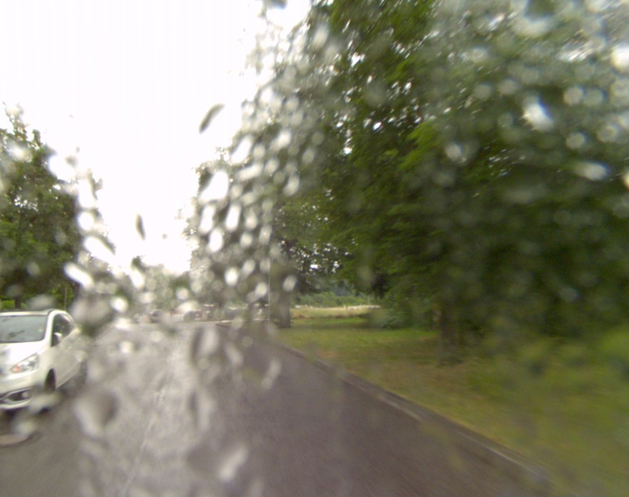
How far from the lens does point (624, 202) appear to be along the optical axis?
695 cm

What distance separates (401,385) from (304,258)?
47.7 ft

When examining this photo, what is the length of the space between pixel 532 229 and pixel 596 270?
1.85 m

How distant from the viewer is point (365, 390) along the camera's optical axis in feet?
27.6

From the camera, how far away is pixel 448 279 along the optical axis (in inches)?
357

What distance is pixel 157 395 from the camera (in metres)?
8.44

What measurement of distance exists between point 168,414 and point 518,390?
4852 millimetres

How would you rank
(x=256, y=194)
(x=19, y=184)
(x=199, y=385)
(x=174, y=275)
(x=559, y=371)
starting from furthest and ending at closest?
1. (x=174, y=275)
2. (x=256, y=194)
3. (x=19, y=184)
4. (x=199, y=385)
5. (x=559, y=371)

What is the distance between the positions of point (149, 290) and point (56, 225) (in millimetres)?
58757

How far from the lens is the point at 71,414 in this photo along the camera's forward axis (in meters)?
6.89

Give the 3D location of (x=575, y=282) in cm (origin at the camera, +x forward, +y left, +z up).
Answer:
(840, -368, -56)

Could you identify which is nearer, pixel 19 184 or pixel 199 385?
pixel 199 385

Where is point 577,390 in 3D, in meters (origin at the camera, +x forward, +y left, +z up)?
(6.71, -3.05, -1.74)

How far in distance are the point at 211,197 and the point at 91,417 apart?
1572 cm

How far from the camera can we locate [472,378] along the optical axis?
7703 millimetres

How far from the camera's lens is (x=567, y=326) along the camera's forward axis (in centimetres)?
1159

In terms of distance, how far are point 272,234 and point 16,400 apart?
1797 centimetres

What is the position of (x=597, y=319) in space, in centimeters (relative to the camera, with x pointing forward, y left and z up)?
(1261, -603, -163)

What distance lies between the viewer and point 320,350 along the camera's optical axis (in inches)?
570

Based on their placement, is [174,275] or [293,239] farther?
[174,275]

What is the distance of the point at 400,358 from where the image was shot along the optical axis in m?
12.1

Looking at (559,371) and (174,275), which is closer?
(559,371)

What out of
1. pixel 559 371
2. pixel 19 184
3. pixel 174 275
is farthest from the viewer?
pixel 174 275
